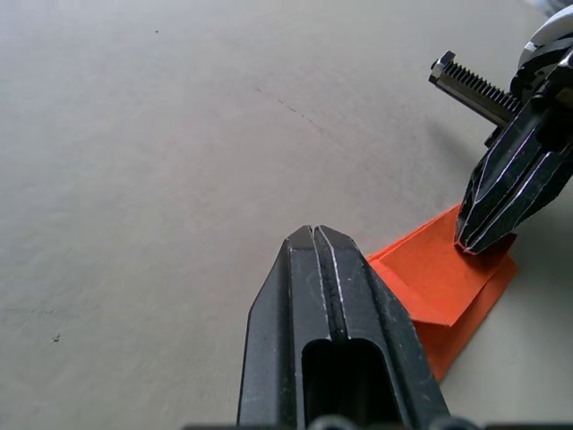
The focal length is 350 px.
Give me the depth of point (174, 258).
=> 10.2 centimeters
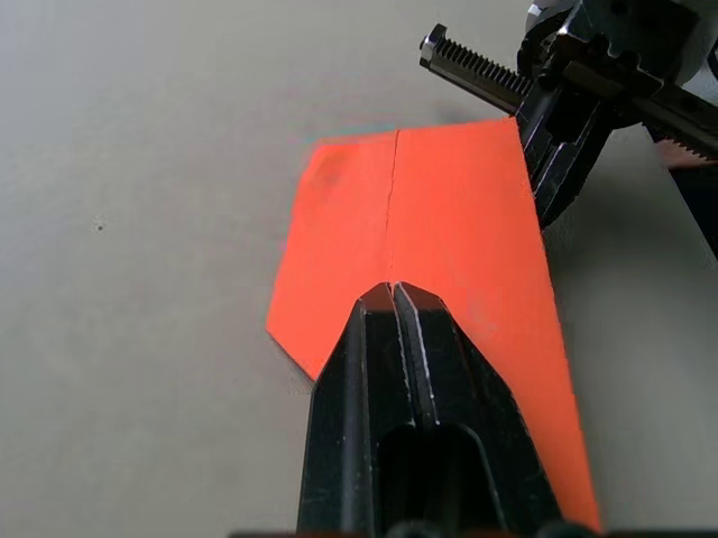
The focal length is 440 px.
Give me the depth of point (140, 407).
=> 10.6 centimeters
